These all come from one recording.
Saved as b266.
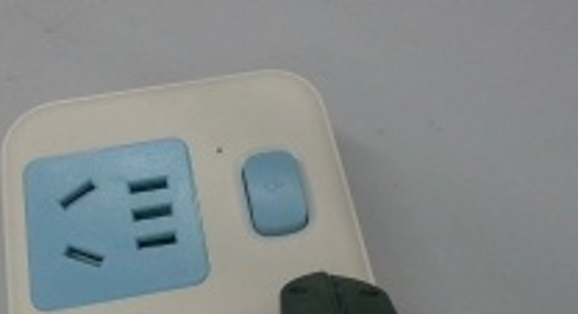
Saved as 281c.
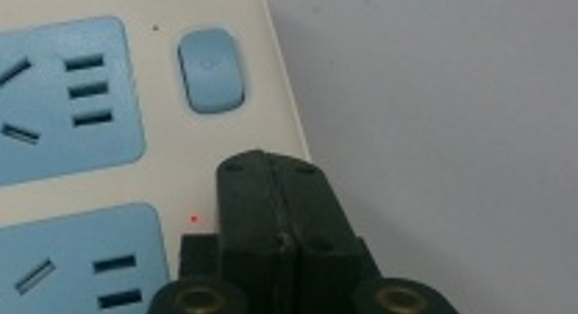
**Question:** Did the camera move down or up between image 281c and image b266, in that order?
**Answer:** up

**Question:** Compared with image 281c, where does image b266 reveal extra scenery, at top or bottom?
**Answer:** top

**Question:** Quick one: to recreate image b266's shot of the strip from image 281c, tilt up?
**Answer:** yes

